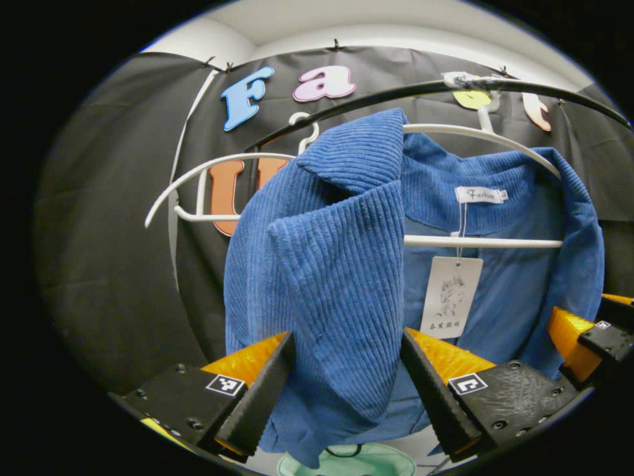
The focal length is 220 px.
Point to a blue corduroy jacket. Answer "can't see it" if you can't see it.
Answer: (331, 264)
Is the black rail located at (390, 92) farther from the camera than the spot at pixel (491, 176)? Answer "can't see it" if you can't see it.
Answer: yes
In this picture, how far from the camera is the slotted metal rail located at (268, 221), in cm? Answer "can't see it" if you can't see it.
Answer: can't see it
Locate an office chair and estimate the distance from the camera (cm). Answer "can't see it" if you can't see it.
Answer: can't see it
